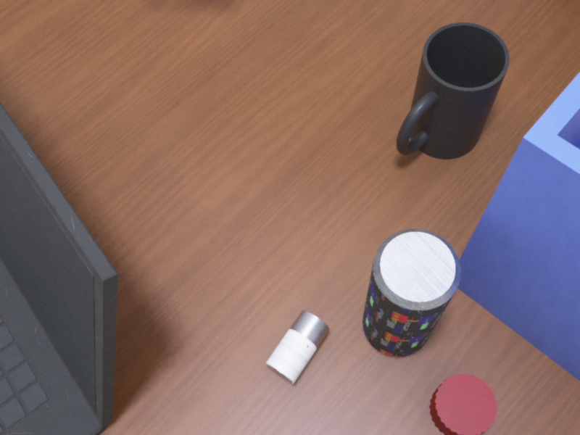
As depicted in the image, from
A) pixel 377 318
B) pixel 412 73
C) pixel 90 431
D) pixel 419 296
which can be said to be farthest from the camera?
pixel 412 73

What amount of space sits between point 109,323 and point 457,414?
0.252 m

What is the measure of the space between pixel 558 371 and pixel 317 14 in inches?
15.68

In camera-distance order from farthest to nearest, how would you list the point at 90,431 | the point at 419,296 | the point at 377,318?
the point at 90,431 > the point at 377,318 > the point at 419,296

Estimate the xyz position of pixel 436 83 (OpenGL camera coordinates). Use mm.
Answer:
(111, 101, -488)

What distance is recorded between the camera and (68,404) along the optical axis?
0.487 meters

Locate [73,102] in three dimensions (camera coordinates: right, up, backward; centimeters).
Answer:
(-20.7, 11.0, -61.8)

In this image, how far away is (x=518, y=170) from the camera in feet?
1.143

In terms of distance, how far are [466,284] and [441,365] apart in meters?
0.066

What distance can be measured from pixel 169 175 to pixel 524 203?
1.057 feet

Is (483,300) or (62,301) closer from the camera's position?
(62,301)

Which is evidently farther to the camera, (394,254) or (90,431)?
(90,431)

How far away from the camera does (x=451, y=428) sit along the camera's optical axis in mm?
451

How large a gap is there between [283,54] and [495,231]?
12.07 inches

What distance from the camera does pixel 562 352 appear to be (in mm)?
472

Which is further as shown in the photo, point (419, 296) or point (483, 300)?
point (483, 300)

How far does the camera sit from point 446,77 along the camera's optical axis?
565 millimetres

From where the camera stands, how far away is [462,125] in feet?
1.710

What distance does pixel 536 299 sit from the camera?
44.1 cm

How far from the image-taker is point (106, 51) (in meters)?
0.642

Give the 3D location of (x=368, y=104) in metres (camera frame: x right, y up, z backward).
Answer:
(0.073, 0.105, -0.600)

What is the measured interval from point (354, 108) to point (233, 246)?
174 mm

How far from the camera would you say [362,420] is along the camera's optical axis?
483 mm
